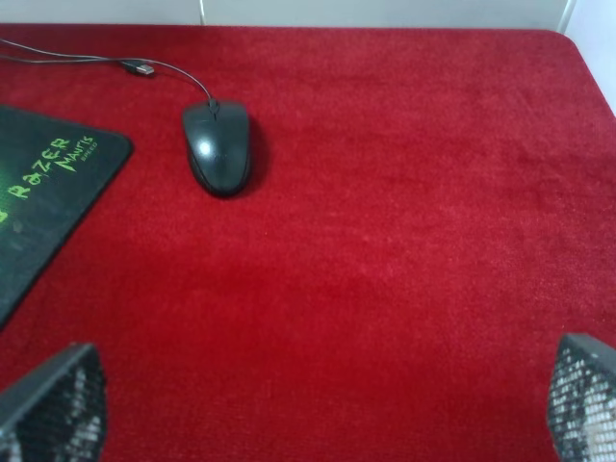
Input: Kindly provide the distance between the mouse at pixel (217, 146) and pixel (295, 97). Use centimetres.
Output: 13.3 cm.
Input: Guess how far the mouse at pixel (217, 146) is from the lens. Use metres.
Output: 0.474 m.
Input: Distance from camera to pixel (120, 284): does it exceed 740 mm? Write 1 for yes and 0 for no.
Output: 0
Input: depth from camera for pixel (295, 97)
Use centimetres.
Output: 57.4 cm.
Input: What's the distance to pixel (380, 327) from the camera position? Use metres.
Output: 0.408 m.
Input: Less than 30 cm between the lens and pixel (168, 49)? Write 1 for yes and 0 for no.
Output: 0
